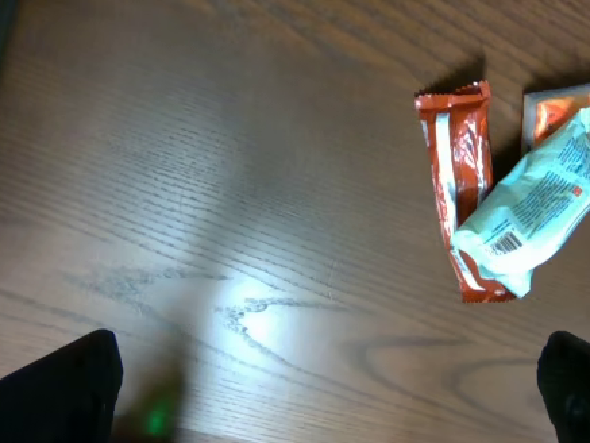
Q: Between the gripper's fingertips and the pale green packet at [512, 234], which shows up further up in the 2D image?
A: the pale green packet at [512, 234]
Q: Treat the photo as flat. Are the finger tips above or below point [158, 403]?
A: above
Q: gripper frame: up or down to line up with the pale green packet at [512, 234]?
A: down
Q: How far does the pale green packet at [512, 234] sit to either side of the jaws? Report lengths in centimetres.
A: right by 12 centimetres
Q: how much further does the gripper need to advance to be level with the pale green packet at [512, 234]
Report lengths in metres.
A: 0.18 metres
